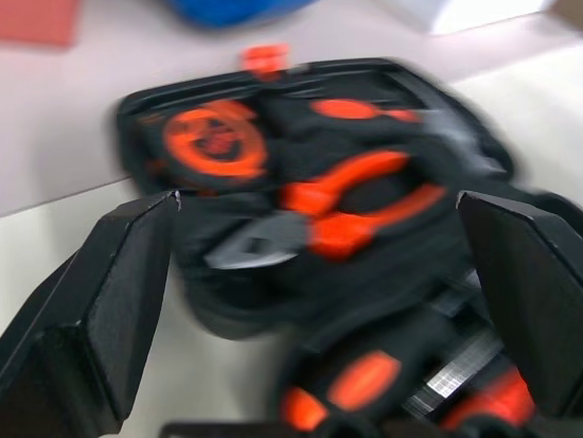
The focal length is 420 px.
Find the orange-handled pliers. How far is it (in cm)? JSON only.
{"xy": [308, 221], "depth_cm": 18.9}
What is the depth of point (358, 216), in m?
0.198
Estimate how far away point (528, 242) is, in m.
0.076
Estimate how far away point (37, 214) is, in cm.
17.3
